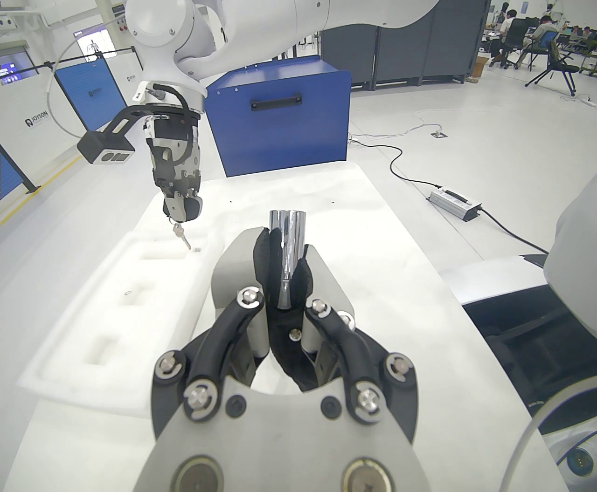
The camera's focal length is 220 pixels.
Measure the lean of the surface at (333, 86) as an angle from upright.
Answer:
1 deg
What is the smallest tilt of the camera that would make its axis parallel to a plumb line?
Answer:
47 deg
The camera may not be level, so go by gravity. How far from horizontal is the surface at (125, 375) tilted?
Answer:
3 deg
